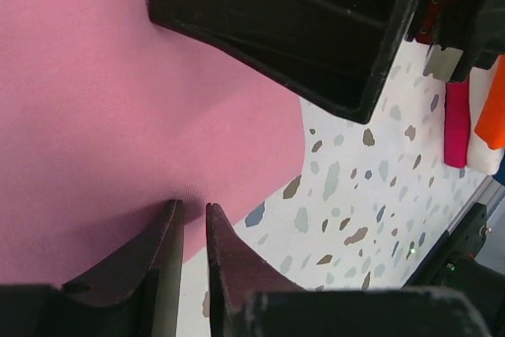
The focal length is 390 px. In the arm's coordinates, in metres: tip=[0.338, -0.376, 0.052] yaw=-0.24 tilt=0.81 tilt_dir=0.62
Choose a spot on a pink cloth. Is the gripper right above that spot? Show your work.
Pink cloth: pixel (54, 114)
Spot straight below the gripper: (180, 199)
Gap right in the picture: about -0.046 m
Gap up in the picture: about 0.040 m
Picture right, in the arm's axes = (cos(yaw), sin(yaw)) = (cos(-0.24), sin(-0.24)) = (0.971, -0.238)
Picture up, in the arm's axes = (-sin(yaw), cos(yaw)) = (0.238, 0.971)
Move = gap right * picture right + gap up * picture up = -0.046 * (0.971, -0.238) + 0.040 * (0.238, 0.971) = (-0.035, 0.050) m
Target = tip + move = (0.338, -0.376) + (-0.035, 0.050) = (0.303, -0.326) m
Distance to move = sqrt((-0.035)^2 + 0.050^2) = 0.061 m
Lined up (within 0.02 m)? 0.061 >= 0.02, so no
